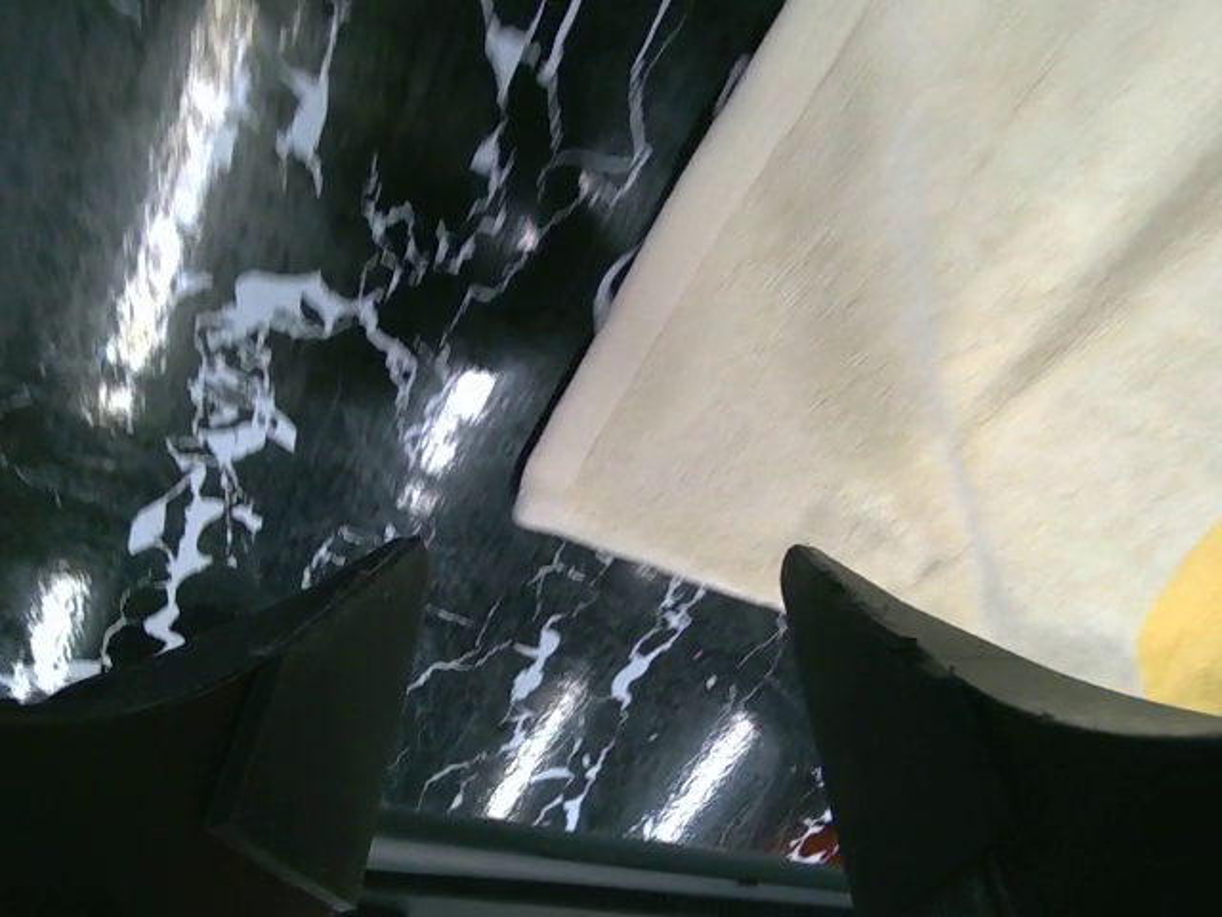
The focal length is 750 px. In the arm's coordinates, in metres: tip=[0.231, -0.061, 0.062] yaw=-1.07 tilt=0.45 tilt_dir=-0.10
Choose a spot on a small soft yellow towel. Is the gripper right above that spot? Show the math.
Small soft yellow towel: at (909, 339)
Where the gripper would land: (550, 438)
Offset right in the picture ≈ 0.101 m
Offset up in the picture ≈ 0.021 m
Picture right, in the arm's axes = (cos(yaw), sin(yaw)) = (cos(-1.07), sin(-1.07)) = (0.480, -0.877)
Picture up, in the arm's axes = (-sin(yaw), cos(yaw)) = (0.877, 0.480)
Move = offset right * picture right + offset up * picture up = 0.101 * (0.480, -0.877) + 0.021 * (0.877, 0.480) = (0.067, -0.078) m
Target = tip + move = (0.231, -0.061) + (0.067, -0.078) = (0.298, -0.139) m
Length of the move = sqrt(0.067^2 + (-0.078)^2) = 0.103 m
Lined up (within 0.02 m)? 0.103 >= 0.02, so no
